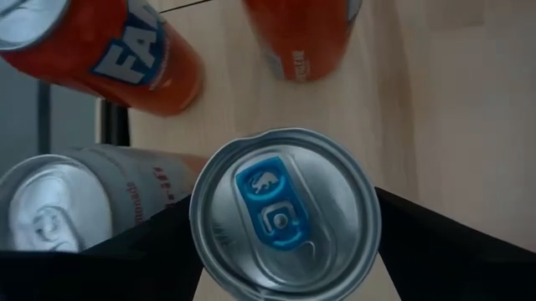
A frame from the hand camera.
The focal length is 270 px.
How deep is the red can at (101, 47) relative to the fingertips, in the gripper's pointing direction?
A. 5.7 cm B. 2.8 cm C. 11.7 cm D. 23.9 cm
B. 2.8 cm
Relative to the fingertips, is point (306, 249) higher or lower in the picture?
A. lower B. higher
A. lower
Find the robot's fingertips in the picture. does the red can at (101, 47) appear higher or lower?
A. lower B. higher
B. higher
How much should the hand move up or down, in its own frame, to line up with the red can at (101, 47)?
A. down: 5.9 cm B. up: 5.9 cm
B. up: 5.9 cm
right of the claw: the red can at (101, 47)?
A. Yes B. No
B. No
